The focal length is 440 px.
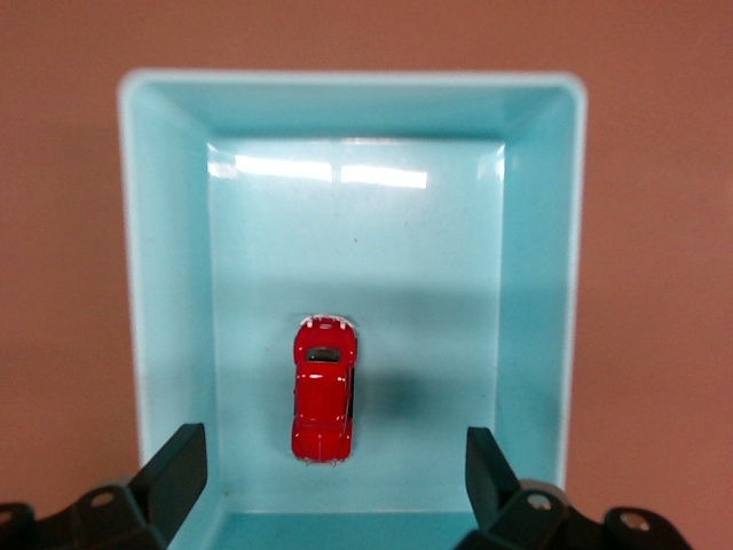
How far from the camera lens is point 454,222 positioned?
1.099 ft

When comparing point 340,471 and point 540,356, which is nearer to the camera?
point 540,356

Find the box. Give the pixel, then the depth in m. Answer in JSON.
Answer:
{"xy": [540, 288], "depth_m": 0.273}

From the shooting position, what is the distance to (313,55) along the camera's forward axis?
0.321 meters

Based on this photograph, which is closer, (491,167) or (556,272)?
(556,272)

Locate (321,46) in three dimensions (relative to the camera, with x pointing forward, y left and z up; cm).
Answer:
(32.0, 3.5, 16.7)

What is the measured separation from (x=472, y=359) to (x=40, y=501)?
0.361 m

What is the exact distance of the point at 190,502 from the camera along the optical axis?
13.8 cm

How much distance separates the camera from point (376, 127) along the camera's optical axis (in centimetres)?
30.5

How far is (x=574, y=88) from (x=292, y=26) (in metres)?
0.204

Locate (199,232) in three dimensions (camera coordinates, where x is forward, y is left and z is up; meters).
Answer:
(0.315, 0.121, 0.032)

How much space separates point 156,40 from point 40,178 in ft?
0.436

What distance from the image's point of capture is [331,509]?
1.168ft

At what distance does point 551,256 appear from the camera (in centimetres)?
25.7

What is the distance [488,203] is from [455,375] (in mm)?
135

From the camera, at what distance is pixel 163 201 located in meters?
0.264

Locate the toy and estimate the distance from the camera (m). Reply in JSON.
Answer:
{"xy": [324, 383], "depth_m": 0.304}

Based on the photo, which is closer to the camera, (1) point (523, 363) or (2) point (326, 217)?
(1) point (523, 363)

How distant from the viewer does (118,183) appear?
327 millimetres
